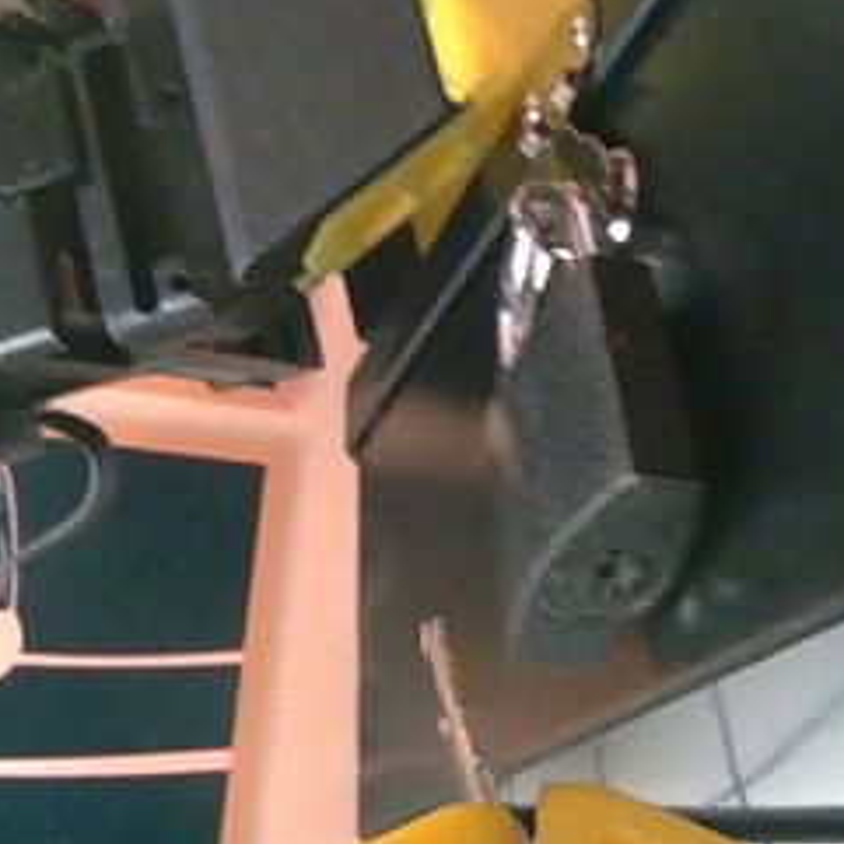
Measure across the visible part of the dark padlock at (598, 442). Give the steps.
True size ≈ 4.8 cm
Edge pixels: (589, 257), (610, 648)
Size in pixels = √((610 - 589)² + (648 - 257)²) = 392 px
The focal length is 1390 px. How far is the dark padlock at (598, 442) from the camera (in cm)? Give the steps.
Depth = focal length · true size / size in pixels = 1390 · 4.8 / 392 = 17.0 cm
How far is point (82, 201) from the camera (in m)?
0.188
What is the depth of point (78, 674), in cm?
73.4
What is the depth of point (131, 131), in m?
0.191
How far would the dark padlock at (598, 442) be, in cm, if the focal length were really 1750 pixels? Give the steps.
Depth = focal length · true size / size in pixels = 1750 · 4.8 / 392 = 21.4 cm
